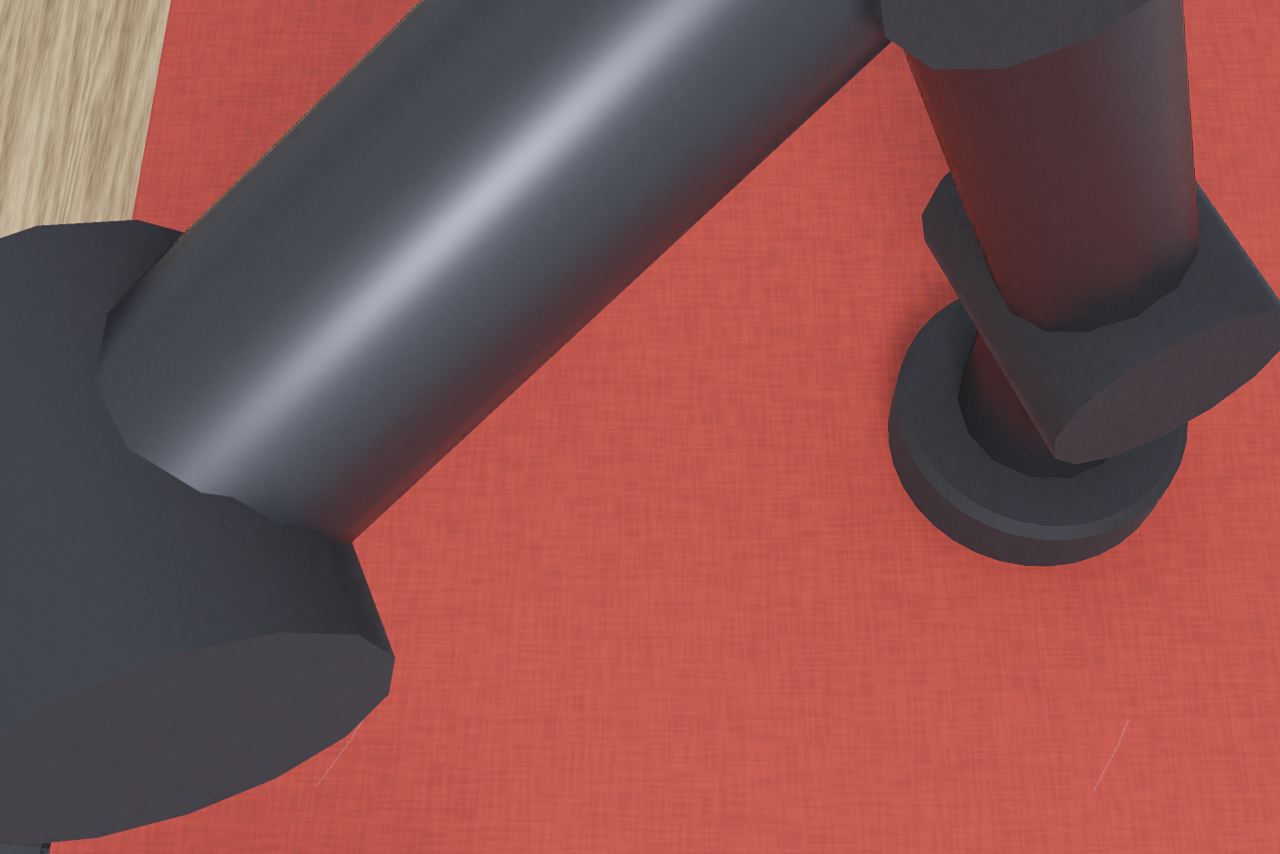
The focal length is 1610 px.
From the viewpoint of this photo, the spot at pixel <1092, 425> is 51.5 centimeters away.
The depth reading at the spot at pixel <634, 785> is 59.1 centimeters.
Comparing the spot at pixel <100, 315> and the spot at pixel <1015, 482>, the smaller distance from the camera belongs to the spot at pixel <100, 315>.
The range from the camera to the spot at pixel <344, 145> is 28.0 centimeters.
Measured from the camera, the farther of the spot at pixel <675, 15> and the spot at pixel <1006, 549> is the spot at pixel <1006, 549>.
